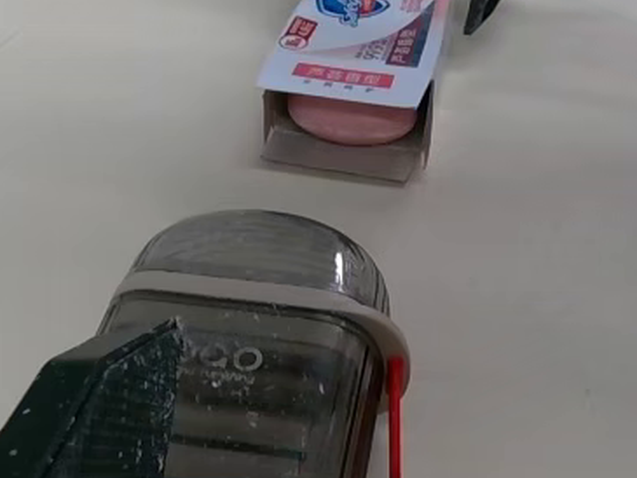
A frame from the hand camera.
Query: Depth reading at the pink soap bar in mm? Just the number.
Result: 246
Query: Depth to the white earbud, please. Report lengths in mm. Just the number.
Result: not in the image
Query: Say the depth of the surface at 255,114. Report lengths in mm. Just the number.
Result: 276
